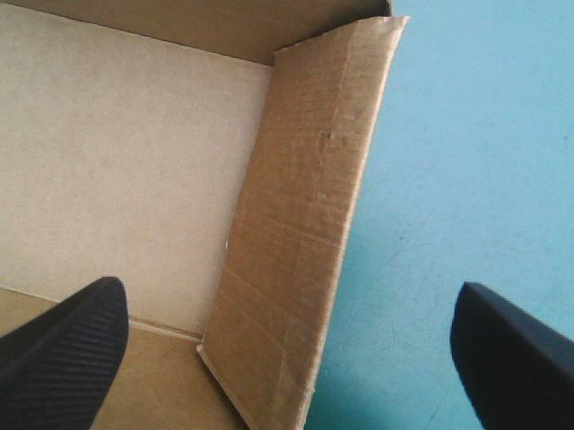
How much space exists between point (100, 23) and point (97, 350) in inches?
9.16

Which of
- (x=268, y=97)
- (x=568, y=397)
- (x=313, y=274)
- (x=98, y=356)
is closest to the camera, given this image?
(x=568, y=397)

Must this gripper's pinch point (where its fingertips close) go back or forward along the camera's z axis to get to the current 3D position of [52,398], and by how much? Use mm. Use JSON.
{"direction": "back", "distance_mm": 35}

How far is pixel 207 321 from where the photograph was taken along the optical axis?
0.877 feet

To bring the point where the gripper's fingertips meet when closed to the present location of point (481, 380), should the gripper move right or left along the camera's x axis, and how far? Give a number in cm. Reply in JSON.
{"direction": "right", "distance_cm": 4.5}

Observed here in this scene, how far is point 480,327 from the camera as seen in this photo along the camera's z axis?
0.107 metres

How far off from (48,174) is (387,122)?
0.698ft

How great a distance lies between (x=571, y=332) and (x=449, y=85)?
16.4 centimetres

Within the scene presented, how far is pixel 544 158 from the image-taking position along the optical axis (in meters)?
0.269

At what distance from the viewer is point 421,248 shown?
0.269m

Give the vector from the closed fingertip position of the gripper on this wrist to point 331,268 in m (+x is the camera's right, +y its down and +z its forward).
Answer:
(0.015, -0.006, 0.036)

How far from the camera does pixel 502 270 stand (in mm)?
267

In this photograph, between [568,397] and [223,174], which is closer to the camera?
[568,397]

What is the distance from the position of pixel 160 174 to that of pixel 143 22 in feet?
0.290

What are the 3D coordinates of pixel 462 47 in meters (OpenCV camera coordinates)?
(0.108, -0.090, 0.274)

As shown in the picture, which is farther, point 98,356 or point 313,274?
point 313,274

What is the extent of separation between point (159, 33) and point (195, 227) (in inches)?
4.67

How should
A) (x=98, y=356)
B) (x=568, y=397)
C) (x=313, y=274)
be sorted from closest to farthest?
1. (x=568, y=397)
2. (x=98, y=356)
3. (x=313, y=274)

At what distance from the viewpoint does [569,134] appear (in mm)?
269

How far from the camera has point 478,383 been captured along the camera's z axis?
0.108 meters

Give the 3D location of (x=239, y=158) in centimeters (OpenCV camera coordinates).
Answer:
(-2.9, -2.2, 27.4)

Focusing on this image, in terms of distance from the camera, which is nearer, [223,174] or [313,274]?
[313,274]

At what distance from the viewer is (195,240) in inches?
10.74

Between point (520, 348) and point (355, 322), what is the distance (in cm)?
18.3

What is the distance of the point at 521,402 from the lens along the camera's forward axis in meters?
0.091

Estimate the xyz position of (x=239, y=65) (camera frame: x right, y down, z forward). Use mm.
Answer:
(-29, -80, 275)

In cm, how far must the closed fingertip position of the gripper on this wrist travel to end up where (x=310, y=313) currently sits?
4.4
